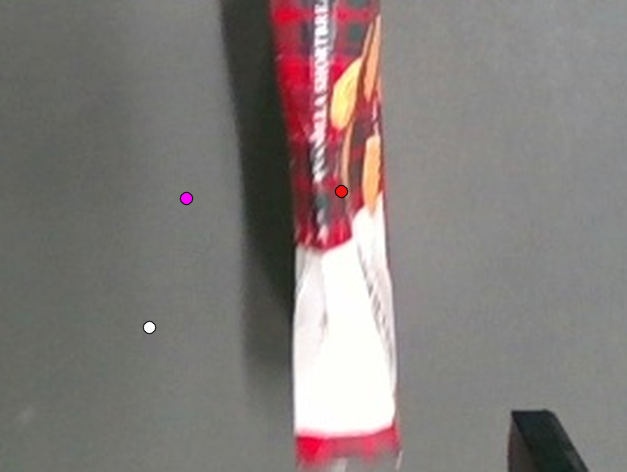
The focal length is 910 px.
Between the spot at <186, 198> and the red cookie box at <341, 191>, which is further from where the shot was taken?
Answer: The spot at <186, 198>.
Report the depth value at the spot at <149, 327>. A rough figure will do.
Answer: About 46 centimetres.
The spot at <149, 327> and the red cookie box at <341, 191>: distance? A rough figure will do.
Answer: About 17 centimetres.
